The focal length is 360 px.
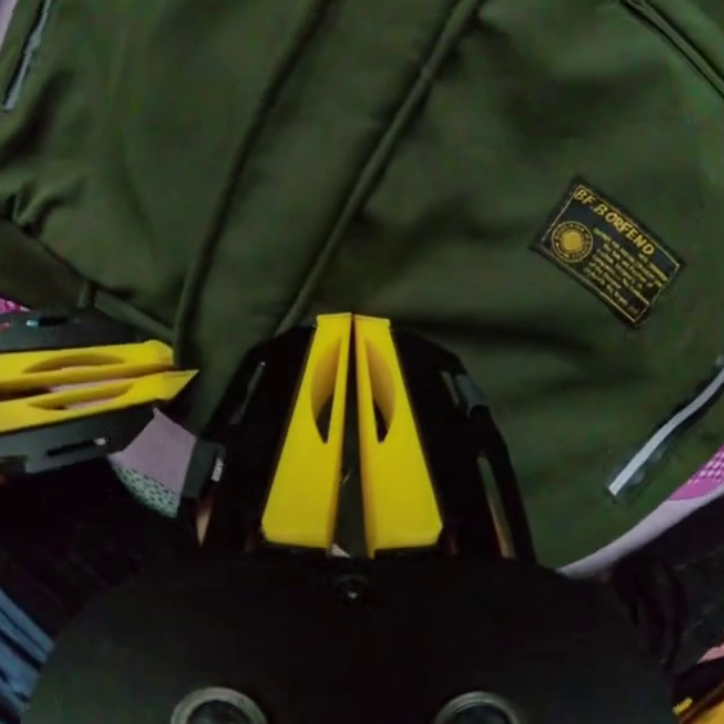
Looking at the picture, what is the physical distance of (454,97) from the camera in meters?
0.084

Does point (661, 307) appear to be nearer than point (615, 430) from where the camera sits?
Yes

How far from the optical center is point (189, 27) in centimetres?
7.6

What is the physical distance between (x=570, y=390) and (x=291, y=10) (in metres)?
0.158

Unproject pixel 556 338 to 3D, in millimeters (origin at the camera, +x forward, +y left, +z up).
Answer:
(112, -66, 6)

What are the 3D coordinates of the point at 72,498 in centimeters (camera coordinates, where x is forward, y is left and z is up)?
(18.9, 19.3, -10.0)

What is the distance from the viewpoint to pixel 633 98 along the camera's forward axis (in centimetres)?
6.9

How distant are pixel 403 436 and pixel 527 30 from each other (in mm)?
116

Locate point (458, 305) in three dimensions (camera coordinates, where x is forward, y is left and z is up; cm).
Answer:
(11.5, -3.2, 1.8)

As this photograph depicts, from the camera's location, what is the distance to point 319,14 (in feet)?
0.230

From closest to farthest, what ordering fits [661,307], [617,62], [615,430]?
[617,62], [661,307], [615,430]

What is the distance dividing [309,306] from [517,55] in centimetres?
10.7

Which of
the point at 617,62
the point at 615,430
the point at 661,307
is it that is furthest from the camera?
the point at 615,430

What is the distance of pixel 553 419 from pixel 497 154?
0.326 ft

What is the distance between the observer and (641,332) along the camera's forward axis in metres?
0.101

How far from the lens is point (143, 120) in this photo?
9.7cm

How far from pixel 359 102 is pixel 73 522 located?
273 millimetres

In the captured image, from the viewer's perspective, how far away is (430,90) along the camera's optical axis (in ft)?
0.274

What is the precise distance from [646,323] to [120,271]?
20.2 centimetres

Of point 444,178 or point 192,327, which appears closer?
point 444,178

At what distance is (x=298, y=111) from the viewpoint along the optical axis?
0.087m

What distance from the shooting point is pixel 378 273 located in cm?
11.6
